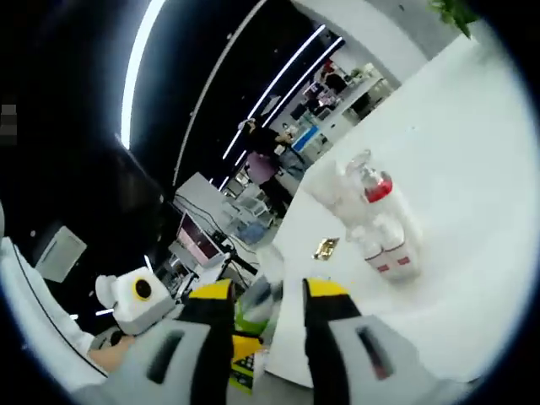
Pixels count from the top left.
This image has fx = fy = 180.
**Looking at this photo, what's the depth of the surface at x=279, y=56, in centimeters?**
Its depth is about 317.5 centimeters.

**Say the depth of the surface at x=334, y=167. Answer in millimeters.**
Around 196 millimeters.

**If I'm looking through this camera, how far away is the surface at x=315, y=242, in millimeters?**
I'd say 473 millimeters.

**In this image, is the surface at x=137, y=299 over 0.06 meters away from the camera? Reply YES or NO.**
YES

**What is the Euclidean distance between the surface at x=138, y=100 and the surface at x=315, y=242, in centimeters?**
~259.0 centimeters

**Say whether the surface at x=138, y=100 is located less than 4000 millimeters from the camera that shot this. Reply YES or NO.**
YES

